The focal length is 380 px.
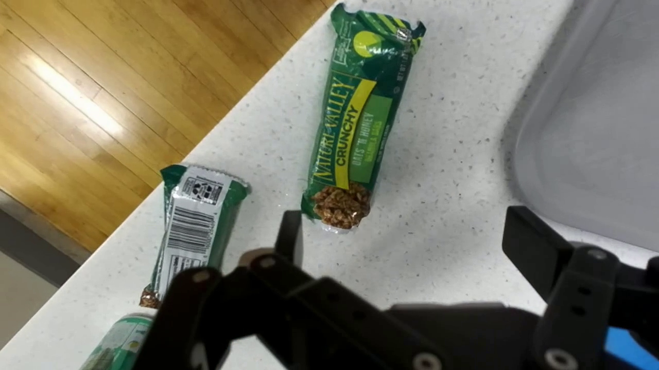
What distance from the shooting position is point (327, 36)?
0.21 metres

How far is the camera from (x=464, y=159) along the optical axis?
0.780 ft

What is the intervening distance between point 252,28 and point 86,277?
34.36 inches

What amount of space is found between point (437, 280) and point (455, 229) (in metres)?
0.05

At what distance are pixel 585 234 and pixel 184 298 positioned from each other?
0.27m

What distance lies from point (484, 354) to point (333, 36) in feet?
0.58

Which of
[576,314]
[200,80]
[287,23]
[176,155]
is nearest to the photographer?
[576,314]

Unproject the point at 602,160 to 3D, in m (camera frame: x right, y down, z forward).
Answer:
(0.165, -0.013, 0.230)

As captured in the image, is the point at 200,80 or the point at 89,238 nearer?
the point at 200,80

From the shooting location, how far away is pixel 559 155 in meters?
0.23

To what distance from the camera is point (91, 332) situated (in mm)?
333

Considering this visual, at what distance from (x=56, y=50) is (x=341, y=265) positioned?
1207 millimetres

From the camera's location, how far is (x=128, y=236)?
0.28 m

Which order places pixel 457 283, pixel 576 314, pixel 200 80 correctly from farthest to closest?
pixel 200 80 → pixel 457 283 → pixel 576 314

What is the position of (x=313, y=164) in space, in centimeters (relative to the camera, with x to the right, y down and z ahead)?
(-1.2, -1.0, 22.4)

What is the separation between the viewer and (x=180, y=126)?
1163 mm

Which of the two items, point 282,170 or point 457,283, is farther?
point 457,283

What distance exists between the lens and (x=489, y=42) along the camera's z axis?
0.21 meters

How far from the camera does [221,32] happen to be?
1.03 metres

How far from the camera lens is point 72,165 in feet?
4.08

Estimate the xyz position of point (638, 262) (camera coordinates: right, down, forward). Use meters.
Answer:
(0.214, 0.058, 0.264)

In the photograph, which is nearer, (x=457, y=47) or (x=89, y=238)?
(x=457, y=47)

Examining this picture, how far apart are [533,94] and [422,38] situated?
7.3 centimetres
